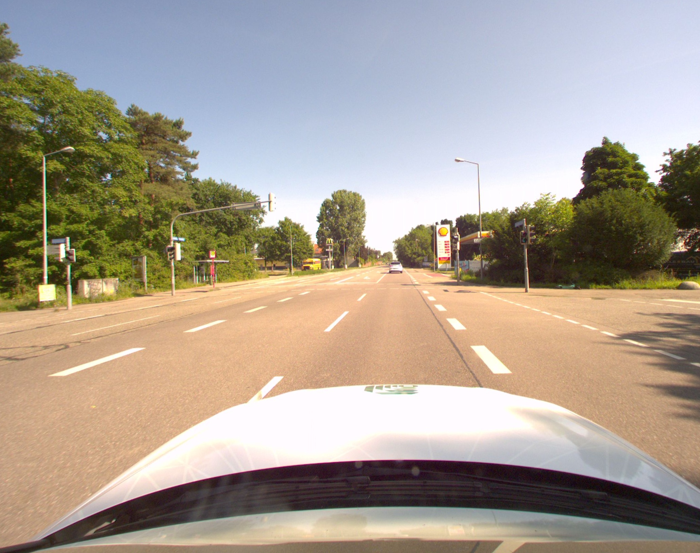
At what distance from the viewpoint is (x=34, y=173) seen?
24.0m

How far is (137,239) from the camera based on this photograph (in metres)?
33.5

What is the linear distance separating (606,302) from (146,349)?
1306cm

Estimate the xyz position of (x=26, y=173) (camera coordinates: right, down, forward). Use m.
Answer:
(-21.02, -6.73, 23.98)

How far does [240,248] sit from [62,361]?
160 ft

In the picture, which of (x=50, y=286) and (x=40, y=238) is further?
(x=40, y=238)

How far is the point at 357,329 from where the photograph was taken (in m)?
7.63

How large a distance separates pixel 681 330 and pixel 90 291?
27.2 meters

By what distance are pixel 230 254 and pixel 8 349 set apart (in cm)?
3634

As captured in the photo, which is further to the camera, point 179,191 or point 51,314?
point 179,191

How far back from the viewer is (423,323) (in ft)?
26.4

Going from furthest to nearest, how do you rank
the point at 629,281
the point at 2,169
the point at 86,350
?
the point at 2,169 > the point at 629,281 > the point at 86,350

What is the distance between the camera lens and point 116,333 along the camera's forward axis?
354 inches

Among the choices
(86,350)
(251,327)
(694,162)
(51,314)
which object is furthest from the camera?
(694,162)

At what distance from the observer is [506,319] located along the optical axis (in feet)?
26.2

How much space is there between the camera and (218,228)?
152 ft

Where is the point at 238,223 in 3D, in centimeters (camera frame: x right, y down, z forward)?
(-1685, -819, 5320)

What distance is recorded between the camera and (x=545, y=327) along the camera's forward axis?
677 centimetres

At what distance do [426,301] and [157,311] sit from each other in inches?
408

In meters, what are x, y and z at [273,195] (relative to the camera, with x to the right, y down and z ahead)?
(-4.92, -5.38, 22.52)

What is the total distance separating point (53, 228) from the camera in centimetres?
2225

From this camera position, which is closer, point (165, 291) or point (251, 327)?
point (251, 327)

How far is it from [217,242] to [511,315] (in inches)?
1600
